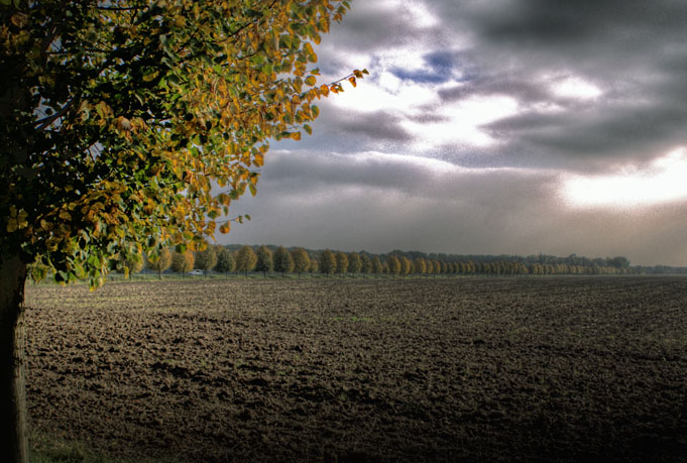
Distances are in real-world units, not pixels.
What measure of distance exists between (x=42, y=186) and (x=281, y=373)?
850cm

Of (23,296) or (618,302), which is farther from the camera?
(618,302)

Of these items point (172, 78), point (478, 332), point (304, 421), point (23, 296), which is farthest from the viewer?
point (478, 332)

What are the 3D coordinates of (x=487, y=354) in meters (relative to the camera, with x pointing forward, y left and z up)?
(14.50, -4.79, -4.10)

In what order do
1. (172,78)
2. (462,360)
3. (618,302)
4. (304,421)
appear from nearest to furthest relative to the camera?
1. (172,78)
2. (304,421)
3. (462,360)
4. (618,302)

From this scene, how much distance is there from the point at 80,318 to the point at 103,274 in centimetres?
1933

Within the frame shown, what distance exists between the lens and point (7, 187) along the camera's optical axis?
3.79 m

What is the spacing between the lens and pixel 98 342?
46.9 feet

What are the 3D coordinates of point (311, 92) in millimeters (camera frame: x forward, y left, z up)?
(3917, 290, 1248)

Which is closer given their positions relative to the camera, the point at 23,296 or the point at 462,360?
the point at 23,296

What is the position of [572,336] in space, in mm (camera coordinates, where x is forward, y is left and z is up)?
(19113, -10012, -4594)

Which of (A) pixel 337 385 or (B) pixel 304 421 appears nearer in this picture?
(B) pixel 304 421

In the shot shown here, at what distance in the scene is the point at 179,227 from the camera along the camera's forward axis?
447 centimetres

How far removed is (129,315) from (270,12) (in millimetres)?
22873

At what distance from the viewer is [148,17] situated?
3.76 m

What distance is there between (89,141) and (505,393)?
9648mm

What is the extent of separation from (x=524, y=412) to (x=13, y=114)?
9.46 meters

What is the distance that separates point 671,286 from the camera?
71.1 meters

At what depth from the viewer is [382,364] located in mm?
12607

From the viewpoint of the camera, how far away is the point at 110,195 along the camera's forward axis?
370cm

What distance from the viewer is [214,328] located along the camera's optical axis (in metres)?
18.9

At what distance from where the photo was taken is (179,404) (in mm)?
8621

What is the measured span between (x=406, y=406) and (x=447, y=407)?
0.85 meters
